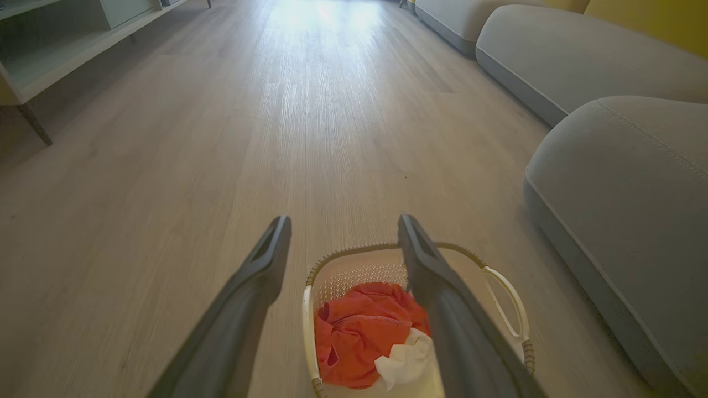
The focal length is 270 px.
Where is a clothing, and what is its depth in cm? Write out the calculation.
Location: (401, 368)
Edges: (392, 345), (420, 377)
Size in pixels = sqrt((420 - 392)**2 + (377 - 345)**2) = 43 px
Real size ~ 6.6 cm
Distance = focal length * real size / size in pixels = 270 * 6.6 / 43 = 41.4 cm
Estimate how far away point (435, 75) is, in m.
1.476
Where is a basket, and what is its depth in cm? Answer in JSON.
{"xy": [369, 263], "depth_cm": 46.8}
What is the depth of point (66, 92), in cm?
103.1
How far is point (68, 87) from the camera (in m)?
1.057
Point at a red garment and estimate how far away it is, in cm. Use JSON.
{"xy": [365, 321], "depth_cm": 42.6}
